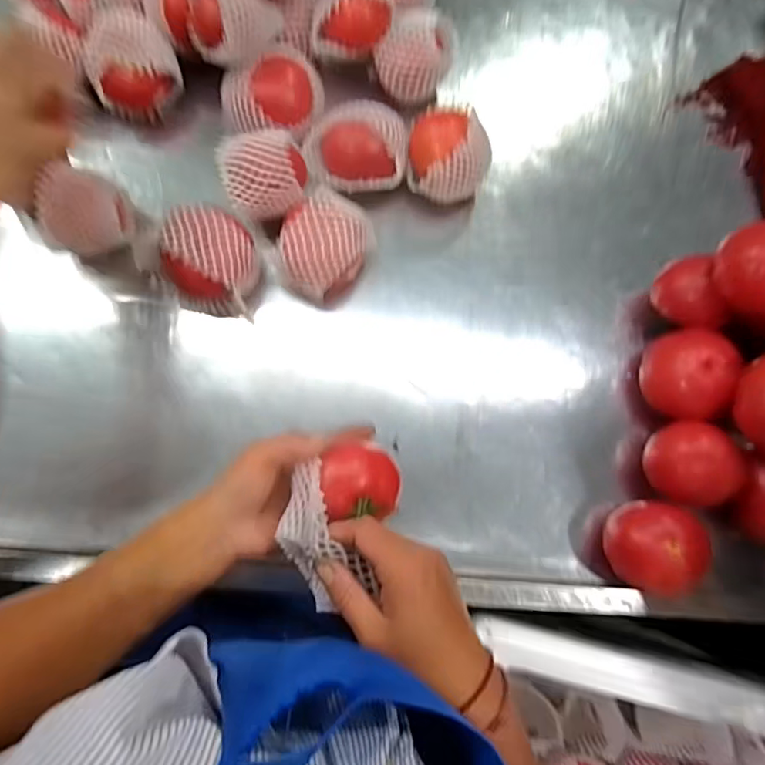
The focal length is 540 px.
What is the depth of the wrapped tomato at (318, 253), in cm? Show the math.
Endpoints: (350, 200), (296, 294)
True size: about 10.5 cm
Apparent size = sqrt((350 - 296)^2 + (294 - 200)^2) = 108 px
Depth = focal length * true size / apparent size = 540 * 10.5 / 108 = 52.5 cm
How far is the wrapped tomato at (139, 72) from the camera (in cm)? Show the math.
Endpoints: (132, 8), (132, 121)
True size: about 11.5 cm
Apparent size = 121 - 8 = 113 px
Depth = focal length * true size / apparent size = 540 * 11.5 / 113 = 55.0 cm
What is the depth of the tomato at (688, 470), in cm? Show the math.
Endpoints: (641, 465), (746, 465)
True size: about 9.6 cm
Apparent size = 746 - 641 = 105 px
Depth = focal length * true size / apparent size = 540 * 9.6 / 105 = 49.4 cm
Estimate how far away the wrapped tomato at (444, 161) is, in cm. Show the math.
Endpoints: (449, 106), (449, 205)
True size: about 10.0 cm
Apparent size = 205 - 106 = 99 px
Depth = focal length * true size / apparent size = 540 * 10.0 / 99 = 54.5 cm
